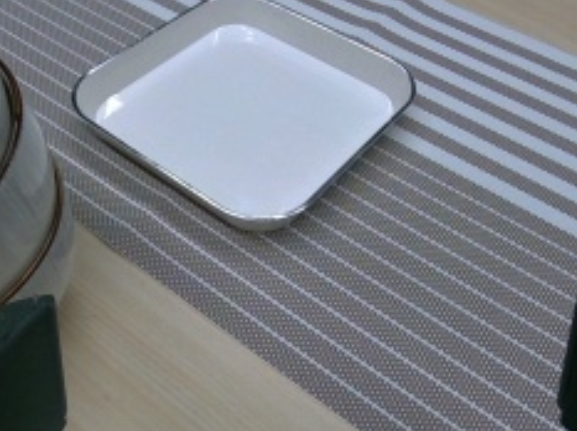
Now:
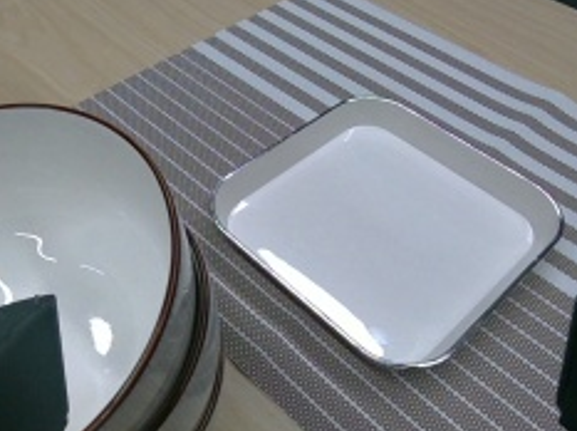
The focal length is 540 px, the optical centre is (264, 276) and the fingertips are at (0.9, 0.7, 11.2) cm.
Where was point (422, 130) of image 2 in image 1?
[283, 21]
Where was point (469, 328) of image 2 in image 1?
[323, 185]
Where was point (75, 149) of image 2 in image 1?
out of view
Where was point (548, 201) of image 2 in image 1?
[403, 77]
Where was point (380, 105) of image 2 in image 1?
[242, 2]
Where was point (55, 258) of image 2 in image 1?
out of view
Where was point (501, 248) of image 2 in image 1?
[359, 120]
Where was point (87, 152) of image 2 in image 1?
out of view
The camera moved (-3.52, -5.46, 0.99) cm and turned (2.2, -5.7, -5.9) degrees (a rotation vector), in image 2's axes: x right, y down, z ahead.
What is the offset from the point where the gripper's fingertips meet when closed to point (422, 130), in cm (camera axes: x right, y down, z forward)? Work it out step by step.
Match in image 1: (283, 21)
Lens distortion: small
Without the rotation = (283, 21) rotated by (-2.2, 5.7, 5.9) degrees = (361, 49)
Parallax in y = 49 − 130 = -81 px
Pixels from centre = 49 − 276 = -227 px
Depth = (focal length × move down − pixels from centre × move ahead) ÷ parallax = (540 × (-5.46) − (-227) × 0.99) ÷ (-81) = (-2948.4 − (-224.73)) ÷ (-81) = -2723.67 ÷ (-81) = 33.6 cm
Right of the camera = (x − centre x) × depth ÷ focal length = (422 − 264) × 33.6 ÷ 540 = 9.8 cm
Down from the camera = (y − centre y) × depth ÷ focal length = (130 − 276) × 33.6 ÷ 540 = -9.1 cm
From the fingertips = (right, down, depth) − fingertips = (9.8, -9.1, 33.6) − (0.9, 0.7, 11.2) = (8.9, -9.8, 22.4) cm
Between the fingers? no
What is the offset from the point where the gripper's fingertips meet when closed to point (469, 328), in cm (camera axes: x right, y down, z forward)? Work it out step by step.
Match in image 1: (323, 185)
Lens distortion: small
Without the rotation = (323, 185) rotated by (-2.2, 5.7, 5.9) degrees = (386, 214)
Parallax in y = 214 − 328 = -114 px
Pixels from centre = 214 − 276 = -62 px
Depth = (focal length × move down − pixels from centre × move ahead) ÷ parallax = (540 × (-5.46) − (-62) × 0.99) ÷ (-114) = (-2948.4 − (-61.38)) ÷ (-114) = -2887.02 ÷ (-114) = 25.3 cm
Right of the camera = (x − centre x) × depth ÷ focal length = (469 − 264) × 25.3 ÷ 540 = 9.6 cm
Down from the camera = (y − centre y) × depth ÷ focal length = (328 − 276) × 25.3 ÷ 540 = 2.4 cm
From the fingertips = (right, down, depth) − fingertips = (9.6, 2.4, 25.3) − (0.9, 0.7, 11.2) = (8.7, 1.7, 14.1) cm
Between the fingers? no
